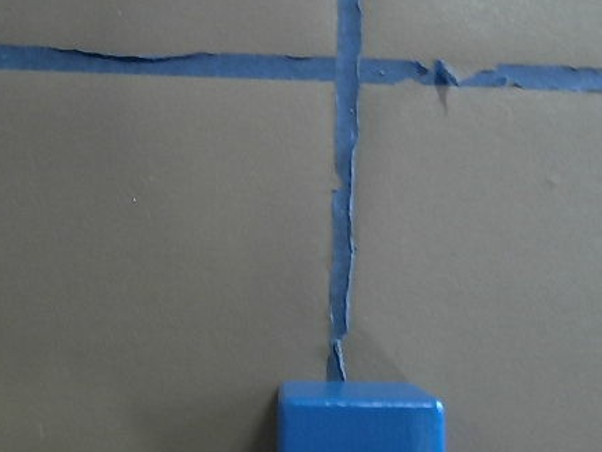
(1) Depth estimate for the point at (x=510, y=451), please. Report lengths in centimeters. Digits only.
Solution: 23.7
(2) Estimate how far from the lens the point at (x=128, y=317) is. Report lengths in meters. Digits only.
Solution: 0.241
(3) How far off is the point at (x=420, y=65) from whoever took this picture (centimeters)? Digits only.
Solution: 25.6
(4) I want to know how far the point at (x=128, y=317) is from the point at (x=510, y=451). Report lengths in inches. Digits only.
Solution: 6.0
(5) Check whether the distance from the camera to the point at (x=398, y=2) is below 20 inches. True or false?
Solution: true
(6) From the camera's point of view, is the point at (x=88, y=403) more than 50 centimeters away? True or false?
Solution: false
